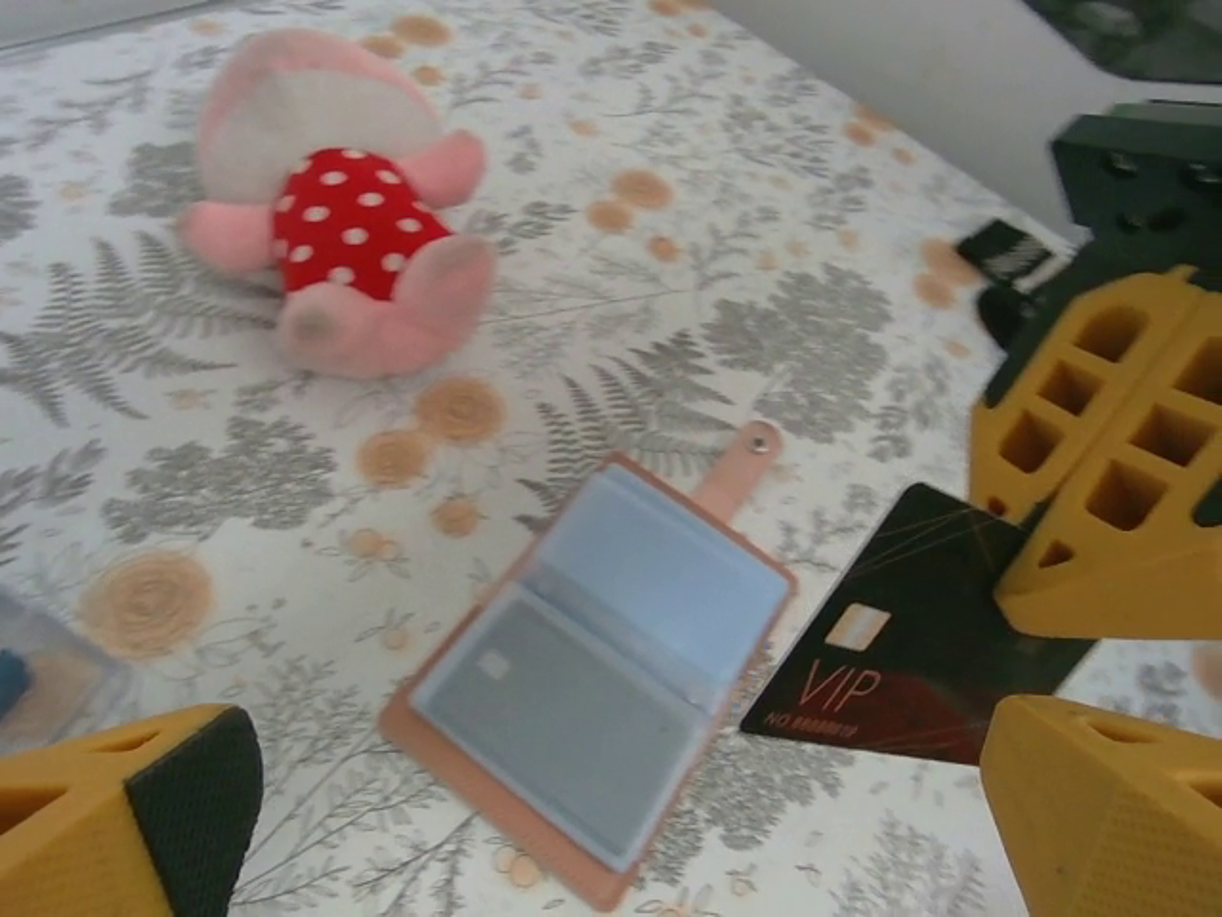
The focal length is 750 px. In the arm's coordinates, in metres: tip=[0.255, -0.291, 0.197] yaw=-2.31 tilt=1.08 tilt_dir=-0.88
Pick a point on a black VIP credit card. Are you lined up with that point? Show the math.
Black VIP credit card: pixel (917, 650)
Spot straight below the gripper: (483, 893)
Offset right in the picture ≈ 0.063 m
Offset up in the picture ≈ 0.025 m
Picture right, in the arm's axes = (cos(yaw), sin(yaw)) = (cos(-2.31), sin(-2.31)) = (-0.674, -0.739)
Picture up, in the arm's axes = (-sin(yaw), cos(yaw)) = (0.739, -0.674)
Move = offset right × picture right + offset up × picture up = 0.063 × (-0.674, -0.739) + 0.025 × (0.739, -0.674) = (-0.024, -0.063) m
New position = tip + move = (0.255, -0.291) + (-0.024, -0.063) = (0.231, -0.354) m
Length of the move = √((-0.024)² + (-0.063)²) = 0.067 m
Lined up (within 0.02 m)? 0.067 ≥ 0.02, so no
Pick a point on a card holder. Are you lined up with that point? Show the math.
Card holder: pixel (602, 669)
Spot straight below the gripper: (483, 893)
Offset right in the picture ≈ 0.038 m
Offset up in the picture ≈ 0.075 m
Picture right, in the arm's axes = (cos(yaw), sin(yaw)) = (cos(-2.31), sin(-2.31)) = (-0.674, -0.739)
Picture up, in the arm's axes = (-sin(yaw), cos(yaw)) = (0.739, -0.674)
Move = offset right × picture right + offset up × picture up = 0.038 × (-0.674, -0.739) + 0.075 × (0.739, -0.674) = (0.030, -0.079) m
New position = tip + move = (0.255, -0.291) + (0.030, -0.079) = (0.285, -0.370) m
Length of the move = √(0.030² + (-0.079)²) = 0.085 m
Lined up (within 0.02 m)? 0.085 ≥ 0.02, so no
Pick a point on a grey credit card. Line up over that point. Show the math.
Grey credit card: pixel (554, 717)
Spot straight below the gripper: (483, 893)
Offset right in the picture ≈ 0.020 m
Offset up in the picture ≈ 0.056 m
Picture right, in the arm's axes = (cos(yaw), sin(yaw)) = (cos(-2.31), sin(-2.31)) = (-0.674, -0.739)
Picture up, in the arm's axes = (-sin(yaw), cos(yaw)) = (0.739, -0.674)
Move = offset right × picture right + offset up × picture up = 0.020 × (-0.674, -0.739) + 0.056 × (0.739, -0.674) = (0.028, -0.053) m
New position = tip + move = (0.255, -0.291) + (0.028, -0.053) = (0.283, -0.344) m
Length of the move = √(0.028² + (-0.053)²) = 0.060 m
Lined up to begin with (within 0.02 m)? 0.060 ≥ 0.02, so no
